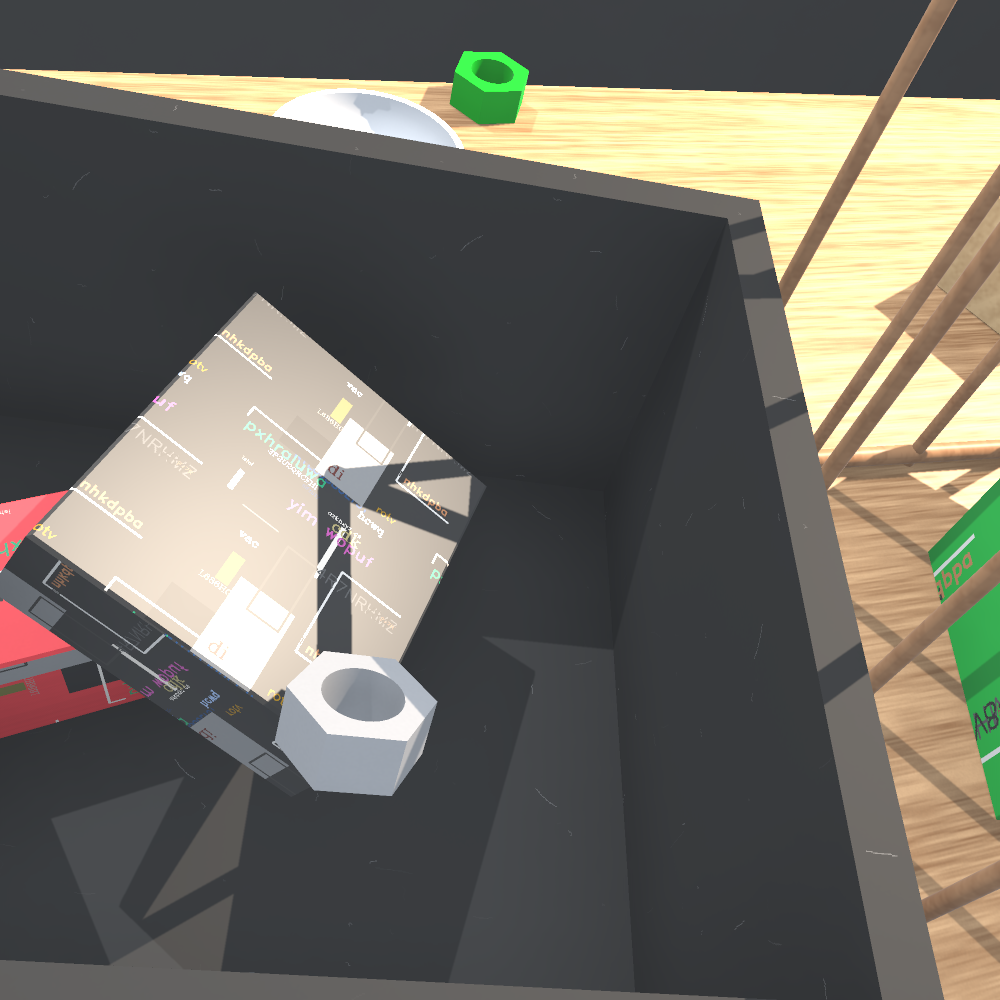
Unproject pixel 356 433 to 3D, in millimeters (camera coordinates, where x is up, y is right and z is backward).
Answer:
(17, -36, -248)

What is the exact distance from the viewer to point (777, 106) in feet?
1.724

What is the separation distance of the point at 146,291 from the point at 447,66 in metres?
0.551

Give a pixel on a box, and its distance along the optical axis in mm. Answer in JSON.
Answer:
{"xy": [247, 536], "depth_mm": 215}

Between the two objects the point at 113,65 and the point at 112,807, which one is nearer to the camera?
the point at 112,807

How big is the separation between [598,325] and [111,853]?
0.188 meters

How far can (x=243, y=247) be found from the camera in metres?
0.260

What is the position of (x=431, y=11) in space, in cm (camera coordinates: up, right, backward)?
(35.0, -4.9, -71.1)

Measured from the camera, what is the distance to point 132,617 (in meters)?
0.193

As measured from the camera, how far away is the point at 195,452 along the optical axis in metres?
0.216

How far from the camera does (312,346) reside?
252 mm

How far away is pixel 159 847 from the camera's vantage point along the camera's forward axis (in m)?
0.248

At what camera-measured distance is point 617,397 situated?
0.305 m

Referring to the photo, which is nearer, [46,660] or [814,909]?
[814,909]

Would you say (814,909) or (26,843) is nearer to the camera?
(814,909)

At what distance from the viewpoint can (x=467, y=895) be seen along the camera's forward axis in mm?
255

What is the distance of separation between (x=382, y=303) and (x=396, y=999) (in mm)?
189

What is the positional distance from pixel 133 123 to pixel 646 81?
2.158ft
